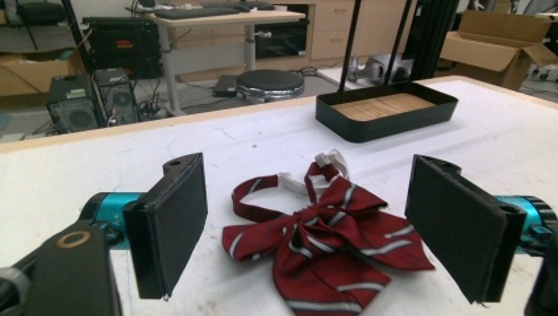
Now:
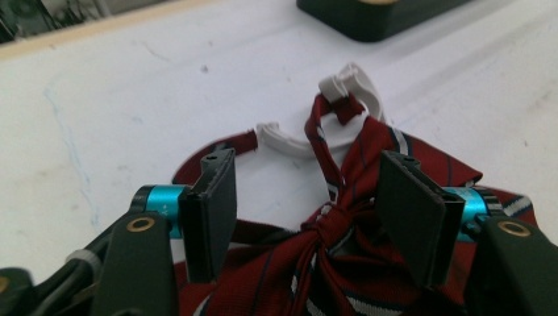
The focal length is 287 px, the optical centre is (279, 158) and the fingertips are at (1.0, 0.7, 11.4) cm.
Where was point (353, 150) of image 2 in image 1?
[327, 190]
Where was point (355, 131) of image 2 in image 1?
[331, 182]
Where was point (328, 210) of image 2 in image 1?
[307, 208]
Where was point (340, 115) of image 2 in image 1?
[325, 175]
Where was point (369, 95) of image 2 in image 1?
[342, 166]
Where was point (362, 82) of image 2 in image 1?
[339, 158]
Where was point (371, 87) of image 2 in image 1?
[344, 162]
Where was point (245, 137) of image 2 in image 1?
[272, 177]
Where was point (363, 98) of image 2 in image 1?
[339, 167]
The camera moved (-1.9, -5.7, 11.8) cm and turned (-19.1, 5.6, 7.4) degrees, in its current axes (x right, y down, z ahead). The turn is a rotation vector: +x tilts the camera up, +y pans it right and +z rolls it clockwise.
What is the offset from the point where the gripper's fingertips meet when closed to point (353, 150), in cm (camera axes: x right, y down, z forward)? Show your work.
Match in image 1: (327, 190)
Lens distortion: small
Without the rotation = (327, 190) rotated by (19.1, -5.6, -7.4) degrees = (297, 89)
Disparity in y = 89 - 150 = -61 px
Pixels from centre = 89 - 158 = -69 px
Depth = (focal length * move down - pixels from centre * move ahead) / disparity = (287 * (-5.7) - (-69) * 11.8) / (-61) = (-1635.9 - (-814.2)) / (-61) = -821.7 / (-61) = 13.5 cm
Right of the camera = (x - centre x) * depth / focal length = (353 - 279) * 13.5 / 287 = 3.5 cm
Down from the camera = (y - centre y) * depth / focal length = (150 - 158) * 13.5 / 287 = -0.4 cm
From the fingertips = (right, down, depth) - fingertips = (3.5, -0.4, 13.5) - (1.0, 0.7, 11.4) = (2.5, -1.1, 2.1) cm
If I closed now, would that point be between the fingertips? no
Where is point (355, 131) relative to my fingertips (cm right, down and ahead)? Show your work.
Match in image 1: (331, 182)
Lens distortion: small
Without the rotation = (331, 182) rotated by (19.1, -5.6, -7.4) degrees = (300, 80)
Disparity in x = 300 - 355 = -55 px
Pixels from centre = 300 - 279 = 21 px
Depth = (focal length * move right - pixels from centre * move ahead) / disparity = (287 * (-1.9) - 21 * 11.8) / (-55) = (-545.3 - 247.8) / (-55) = -793.1 / (-55) = 14.4 cm
Right of the camera = (x - centre x) * depth / focal length = (355 - 279) * 14.4 / 287 = 3.8 cm
Down from the camera = (y - centre y) * depth / focal length = (131 - 158) * 14.4 / 287 = -1.4 cm
From the fingertips = (right, down, depth) - fingertips = (3.8, -1.4, 14.4) - (1.0, 0.7, 11.4) = (2.8, -2.1, 3.0) cm
If I closed now, would that point be between the fingertips? no
